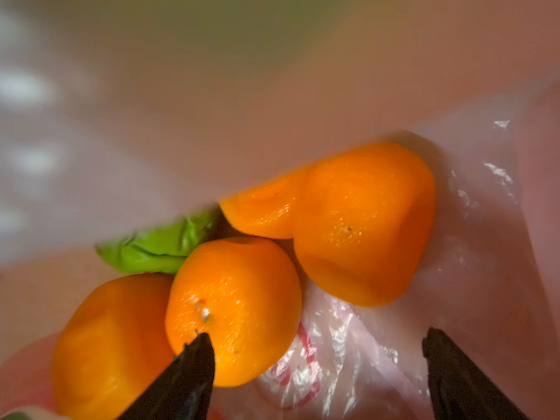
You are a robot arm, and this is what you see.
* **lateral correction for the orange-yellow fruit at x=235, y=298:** left
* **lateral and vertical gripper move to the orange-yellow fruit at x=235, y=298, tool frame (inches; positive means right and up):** -1.6, -0.8
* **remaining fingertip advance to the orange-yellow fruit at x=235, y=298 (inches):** 1.5
